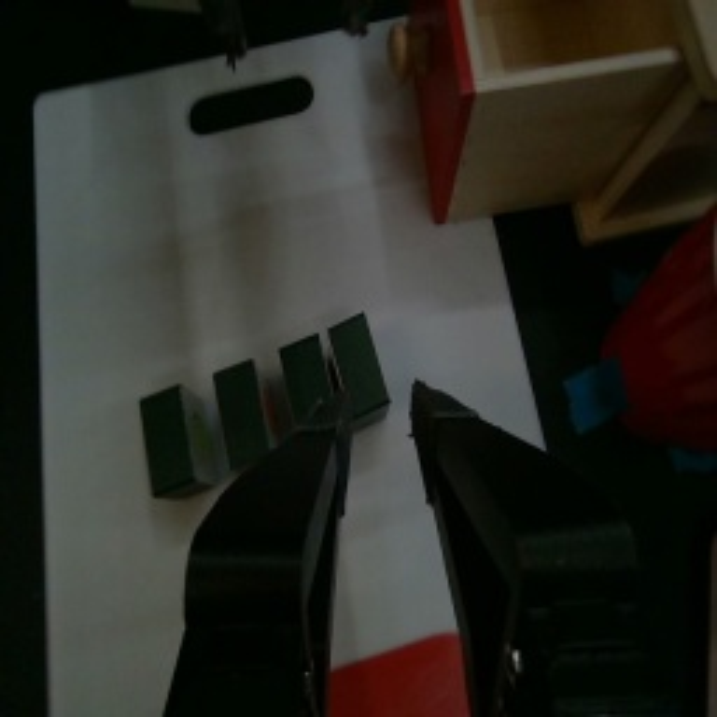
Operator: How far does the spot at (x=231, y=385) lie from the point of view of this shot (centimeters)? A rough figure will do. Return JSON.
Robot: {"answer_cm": 22}
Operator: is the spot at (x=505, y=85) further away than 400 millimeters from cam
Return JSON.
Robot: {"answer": false}
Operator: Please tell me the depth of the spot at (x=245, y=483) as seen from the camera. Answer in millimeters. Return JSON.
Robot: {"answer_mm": 89}
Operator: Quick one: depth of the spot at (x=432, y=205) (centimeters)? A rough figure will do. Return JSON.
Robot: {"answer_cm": 27}
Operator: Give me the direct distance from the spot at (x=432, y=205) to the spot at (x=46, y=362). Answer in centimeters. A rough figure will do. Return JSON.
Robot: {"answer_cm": 23}
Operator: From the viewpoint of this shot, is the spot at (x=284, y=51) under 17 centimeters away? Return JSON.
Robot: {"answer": false}
